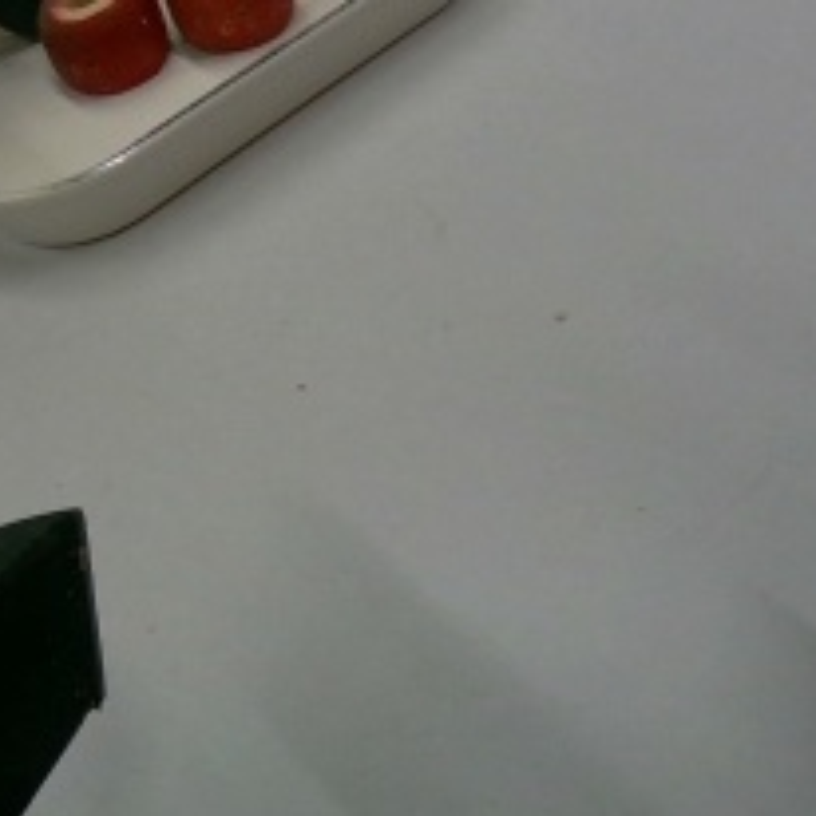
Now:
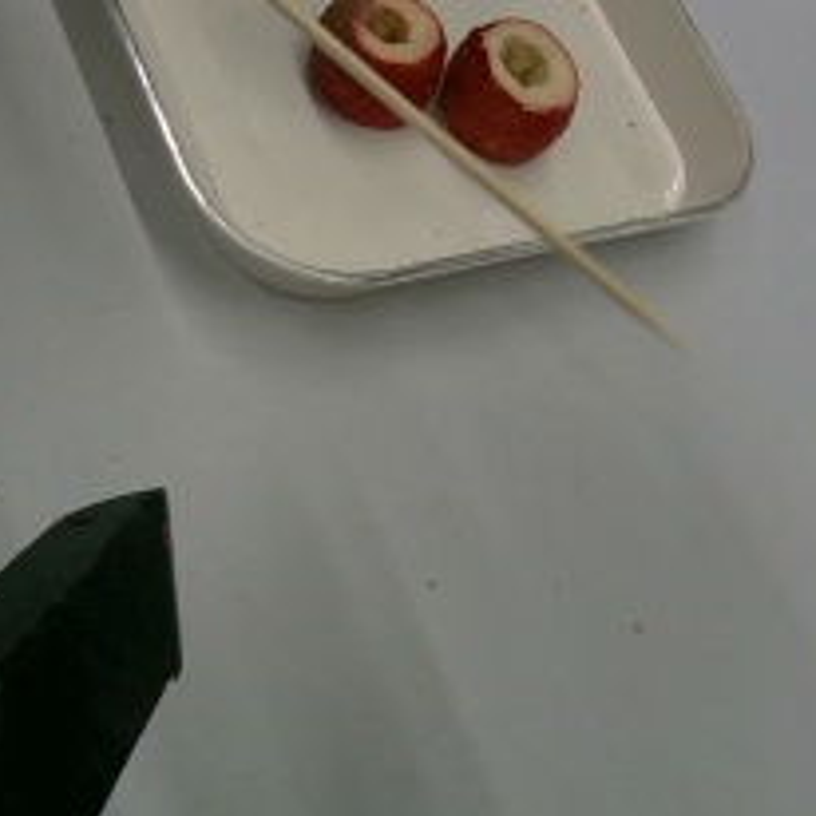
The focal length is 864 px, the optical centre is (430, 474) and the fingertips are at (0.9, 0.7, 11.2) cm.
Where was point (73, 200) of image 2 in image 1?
out of view
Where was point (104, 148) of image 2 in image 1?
out of view
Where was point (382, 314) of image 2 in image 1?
[189, 210]
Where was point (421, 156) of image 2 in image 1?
[185, 79]
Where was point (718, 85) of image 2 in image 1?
out of view
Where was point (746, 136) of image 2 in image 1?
out of view
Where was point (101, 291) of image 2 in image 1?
out of view
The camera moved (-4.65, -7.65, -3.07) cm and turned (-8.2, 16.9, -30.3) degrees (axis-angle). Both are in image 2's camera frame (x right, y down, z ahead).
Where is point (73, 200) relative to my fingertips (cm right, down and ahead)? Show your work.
In image 1: out of view, so can't triangulate
Depth by eye ≈ 16.7 cm
Right of the camera = (x - centre x) × depth / focal length = (73 - 430) × 16.7 / 864 = -6.9 cm
Down from the camera = (y - centre y) × depth / focal length = (200 - 474) × 16.7 / 864 = -5.3 cm
From the fingertips = (right, down, depth) - fingertips = (-6.9, -5.3, 16.7) - (0.9, 0.7, 11.2) = (-7.8, -6.0, 5.5) cm
Would the fingertips close on that exact spot? no
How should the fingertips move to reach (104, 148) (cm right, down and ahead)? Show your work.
In image 1: out of view, so can't triangulate
Depth by eye ≈ 17.3 cm
Right of the camera = (x - centre x) × depth / focal length = (104 - 430) × 17.3 / 864 = -6.5 cm
Down from the camera = (y - centre y) × depth / focal length = (148 - 474) × 17.3 / 864 = -6.5 cm
From the fingertips = (right, down, depth) - fingertips = (-6.5, -6.5, 17.3) - (0.9, 0.7, 11.2) = (-7.4, -7.2, 6.1) cm
Would the fingertips close on that exact spot? no
